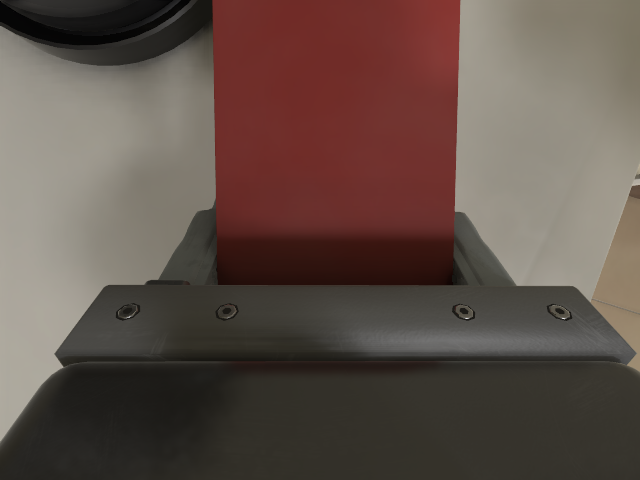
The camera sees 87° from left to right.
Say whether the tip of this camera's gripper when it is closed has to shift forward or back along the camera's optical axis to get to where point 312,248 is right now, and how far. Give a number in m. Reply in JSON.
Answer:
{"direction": "back", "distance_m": 0.055}

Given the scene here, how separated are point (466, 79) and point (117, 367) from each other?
0.243 m

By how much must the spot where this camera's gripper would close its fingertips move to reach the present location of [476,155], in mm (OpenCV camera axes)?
(99, -36, 61)

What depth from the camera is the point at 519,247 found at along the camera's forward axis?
8.95 inches

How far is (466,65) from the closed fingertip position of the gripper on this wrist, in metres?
0.143

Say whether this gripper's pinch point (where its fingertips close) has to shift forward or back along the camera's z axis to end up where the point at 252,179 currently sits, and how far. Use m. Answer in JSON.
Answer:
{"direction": "back", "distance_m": 0.056}

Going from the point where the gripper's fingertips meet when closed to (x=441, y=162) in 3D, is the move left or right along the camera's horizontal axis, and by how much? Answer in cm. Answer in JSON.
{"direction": "right", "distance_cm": 3.4}

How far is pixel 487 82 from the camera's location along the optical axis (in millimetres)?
221

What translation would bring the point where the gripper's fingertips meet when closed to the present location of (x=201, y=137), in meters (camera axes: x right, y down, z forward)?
(-0.081, -0.047, 0.057)

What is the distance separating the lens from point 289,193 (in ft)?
0.350

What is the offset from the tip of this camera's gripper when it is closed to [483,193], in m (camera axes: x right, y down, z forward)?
(0.105, -0.011, 0.062)

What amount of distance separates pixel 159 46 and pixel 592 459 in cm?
25.7

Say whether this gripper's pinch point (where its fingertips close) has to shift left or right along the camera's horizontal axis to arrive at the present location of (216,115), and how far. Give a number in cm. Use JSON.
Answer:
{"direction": "left", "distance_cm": 3.6}

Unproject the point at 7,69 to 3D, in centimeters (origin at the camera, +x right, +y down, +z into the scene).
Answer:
(-19.9, -10.9, 21.5)

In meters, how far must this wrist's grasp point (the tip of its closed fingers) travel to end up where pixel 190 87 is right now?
0.130

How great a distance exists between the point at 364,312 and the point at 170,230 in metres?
0.187

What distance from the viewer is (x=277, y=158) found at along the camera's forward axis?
10.6cm

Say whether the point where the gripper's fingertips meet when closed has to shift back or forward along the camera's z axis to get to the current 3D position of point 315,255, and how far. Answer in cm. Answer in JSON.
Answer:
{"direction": "back", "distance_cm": 5.4}

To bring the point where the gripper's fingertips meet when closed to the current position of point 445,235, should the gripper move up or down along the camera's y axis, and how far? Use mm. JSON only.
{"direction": "down", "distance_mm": 18}

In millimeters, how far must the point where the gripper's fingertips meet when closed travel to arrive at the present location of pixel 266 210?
60
